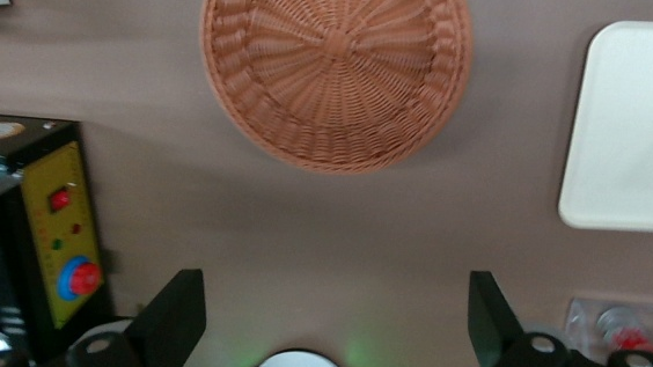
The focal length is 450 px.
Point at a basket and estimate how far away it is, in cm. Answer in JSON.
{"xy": [336, 35], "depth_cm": 52.0}
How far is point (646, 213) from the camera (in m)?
0.59
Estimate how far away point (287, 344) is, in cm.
71.4
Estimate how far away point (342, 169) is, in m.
0.54
